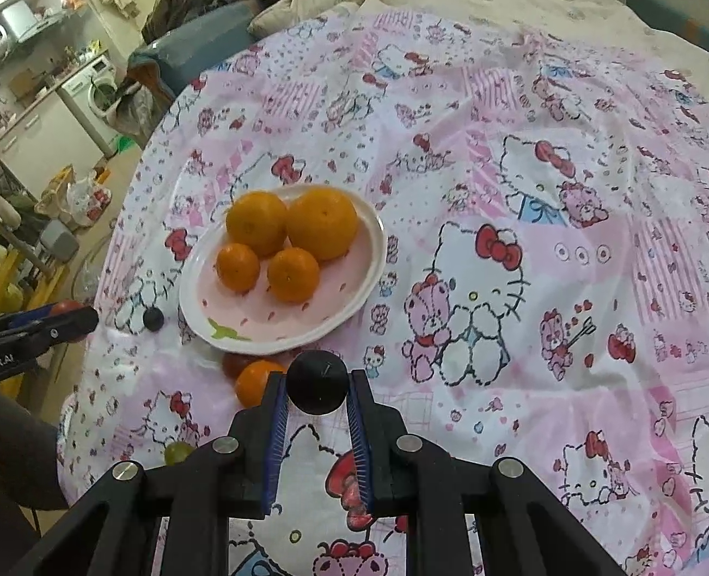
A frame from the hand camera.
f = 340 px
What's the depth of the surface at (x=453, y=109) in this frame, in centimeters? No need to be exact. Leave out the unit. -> 37
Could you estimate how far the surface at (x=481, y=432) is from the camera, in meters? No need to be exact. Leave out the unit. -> 0.19
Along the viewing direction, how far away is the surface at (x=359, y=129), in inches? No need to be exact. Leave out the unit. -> 15
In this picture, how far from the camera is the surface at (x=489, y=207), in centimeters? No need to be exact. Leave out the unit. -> 28
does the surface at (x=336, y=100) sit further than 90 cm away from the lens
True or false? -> false
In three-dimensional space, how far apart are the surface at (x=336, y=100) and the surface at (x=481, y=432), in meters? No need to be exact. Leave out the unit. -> 0.46
